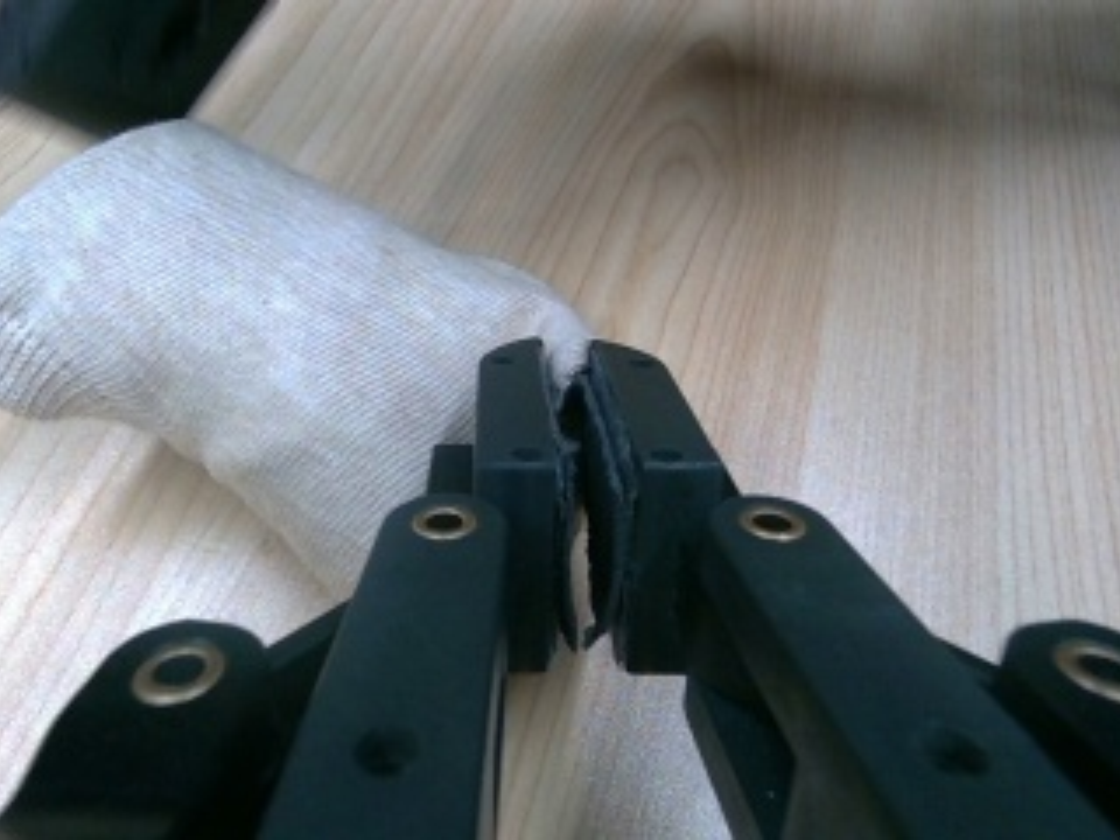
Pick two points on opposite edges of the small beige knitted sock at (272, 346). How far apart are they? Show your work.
Real span ≈ 5.9 cm
Endpoints: (15, 203), (440, 439)
Span in pixels = √((440 - 15)² + (439 - 203)²) = 486 px
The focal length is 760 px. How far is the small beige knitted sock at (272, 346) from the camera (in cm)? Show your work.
Depth = focal length × real span / span in pixels = 760 × 5.9 / 486 = 9.2 cm
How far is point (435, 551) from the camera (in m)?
0.07
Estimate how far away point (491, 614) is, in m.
0.06
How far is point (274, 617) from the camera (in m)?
0.11
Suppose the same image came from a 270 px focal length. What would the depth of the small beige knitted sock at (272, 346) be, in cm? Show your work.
Depth = focal length × real span / span in pixels = 270 × 5.9 / 486 = 3.3 cm
